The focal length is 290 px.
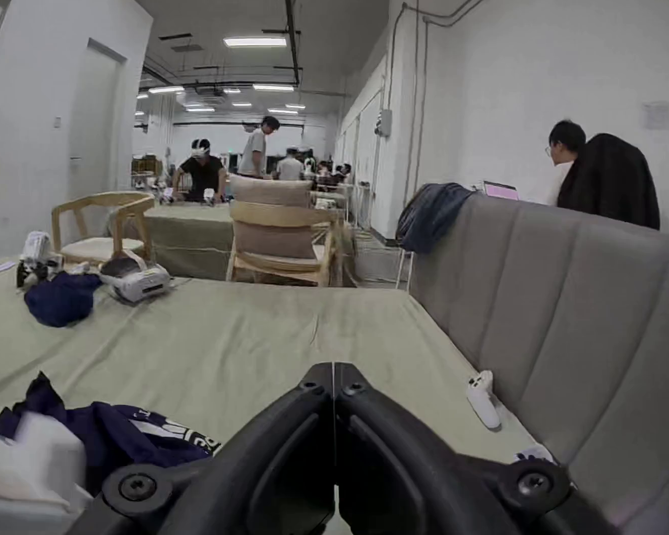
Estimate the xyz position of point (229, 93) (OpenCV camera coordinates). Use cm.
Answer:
(-300.6, -484.3, 673.1)

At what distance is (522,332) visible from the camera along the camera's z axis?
0.443 m

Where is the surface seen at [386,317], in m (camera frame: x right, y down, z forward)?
(0.152, 0.147, 0.823)

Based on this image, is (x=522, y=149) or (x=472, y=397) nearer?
(x=472, y=397)

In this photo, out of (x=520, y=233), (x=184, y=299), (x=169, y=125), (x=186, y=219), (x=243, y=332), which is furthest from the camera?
(x=169, y=125)

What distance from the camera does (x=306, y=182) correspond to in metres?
1.175

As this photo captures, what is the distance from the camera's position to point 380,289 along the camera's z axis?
1041mm

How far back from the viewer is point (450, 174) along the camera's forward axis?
3.191m

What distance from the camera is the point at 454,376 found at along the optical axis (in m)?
0.562

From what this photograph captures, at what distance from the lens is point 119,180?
2.863 meters

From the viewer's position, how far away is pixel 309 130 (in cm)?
734.5

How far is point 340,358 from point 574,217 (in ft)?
1.743

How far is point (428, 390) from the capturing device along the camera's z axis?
52.2 centimetres

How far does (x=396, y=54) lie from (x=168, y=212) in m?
3.581

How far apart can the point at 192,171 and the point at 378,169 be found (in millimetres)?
2682

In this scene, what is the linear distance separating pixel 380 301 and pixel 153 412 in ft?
2.383

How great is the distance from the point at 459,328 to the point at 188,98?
8.988m

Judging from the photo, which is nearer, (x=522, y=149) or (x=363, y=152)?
(x=522, y=149)

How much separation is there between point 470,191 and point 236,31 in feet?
29.976

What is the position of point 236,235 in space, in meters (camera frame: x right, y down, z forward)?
(-0.501, -0.160, 1.400)

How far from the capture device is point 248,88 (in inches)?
264.82

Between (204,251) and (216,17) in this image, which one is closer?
(204,251)

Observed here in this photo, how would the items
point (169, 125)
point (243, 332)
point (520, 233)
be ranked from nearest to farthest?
point (520, 233) < point (243, 332) < point (169, 125)
